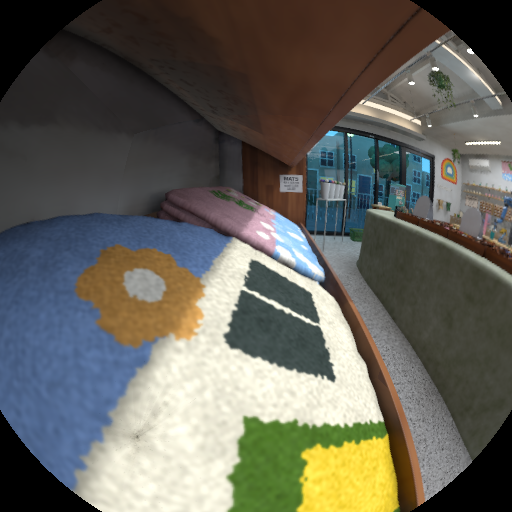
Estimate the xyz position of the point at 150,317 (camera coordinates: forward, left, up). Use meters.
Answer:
(0.097, 0.068, -0.039)

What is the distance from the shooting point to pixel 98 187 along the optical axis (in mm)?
198

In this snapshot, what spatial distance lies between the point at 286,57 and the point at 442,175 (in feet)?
20.007

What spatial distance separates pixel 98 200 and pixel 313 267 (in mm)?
429

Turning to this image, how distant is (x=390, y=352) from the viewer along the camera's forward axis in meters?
0.912

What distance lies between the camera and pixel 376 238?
1.691 meters

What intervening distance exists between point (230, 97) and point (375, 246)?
6.640 ft

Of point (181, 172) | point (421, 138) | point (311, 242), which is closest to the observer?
point (181, 172)

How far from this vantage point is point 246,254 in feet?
0.819

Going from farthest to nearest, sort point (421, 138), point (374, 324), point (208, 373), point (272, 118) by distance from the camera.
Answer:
point (421, 138)
point (374, 324)
point (272, 118)
point (208, 373)

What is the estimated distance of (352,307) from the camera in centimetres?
25.0

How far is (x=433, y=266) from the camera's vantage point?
0.815m

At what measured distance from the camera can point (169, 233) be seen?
0.196 m

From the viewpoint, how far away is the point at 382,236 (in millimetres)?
1550

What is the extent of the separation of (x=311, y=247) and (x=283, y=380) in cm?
49.1

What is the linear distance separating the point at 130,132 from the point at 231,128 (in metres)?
0.453

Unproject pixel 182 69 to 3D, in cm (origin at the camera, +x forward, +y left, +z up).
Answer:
(17.7, 13.2, 33.4)

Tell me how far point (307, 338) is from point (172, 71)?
48.9 cm

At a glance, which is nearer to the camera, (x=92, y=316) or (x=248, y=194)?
(x=92, y=316)

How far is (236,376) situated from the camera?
9.5cm

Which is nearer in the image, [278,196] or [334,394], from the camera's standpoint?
[334,394]

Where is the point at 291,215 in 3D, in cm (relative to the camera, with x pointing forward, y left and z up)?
(87.5, -17.8, 20.3)

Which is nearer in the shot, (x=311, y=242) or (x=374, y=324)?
(x=311, y=242)
